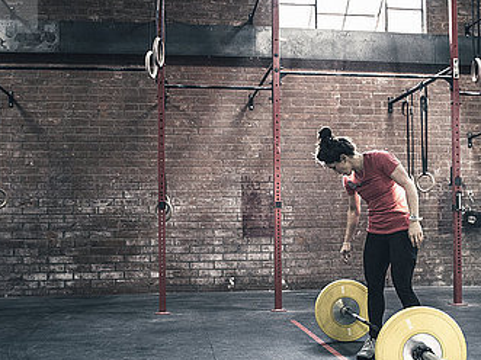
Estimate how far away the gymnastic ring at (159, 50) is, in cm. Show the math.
Endpoints: (157, 36), (159, 67)
Real span: about 30.4 cm
Span in the image = sqrt((159 - 157)^2 + (67 - 36)^2) = 31 px
Focal length: about 510 px
Distance = focal length * real span / span in the image = 510 * 30.4 / 31 = 500.1 cm
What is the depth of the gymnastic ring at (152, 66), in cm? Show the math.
Endpoints: (147, 51), (155, 79)
Real span: about 27.6 cm
Span in the image = sqrt((155 - 147)^2 + (79 - 51)^2) = 29 px
Distance = focal length * real span / span in the image = 510 * 27.6 / 29 = 485.4 cm
